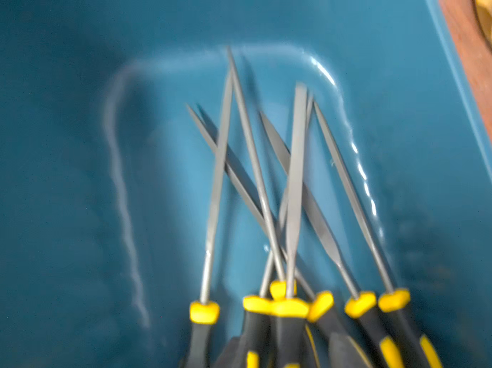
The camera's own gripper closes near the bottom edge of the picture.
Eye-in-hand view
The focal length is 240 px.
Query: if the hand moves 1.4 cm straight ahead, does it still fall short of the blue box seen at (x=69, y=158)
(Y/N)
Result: Y
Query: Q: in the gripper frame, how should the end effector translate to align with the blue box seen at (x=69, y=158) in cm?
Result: left: 8.6 cm / up: 6.4 cm
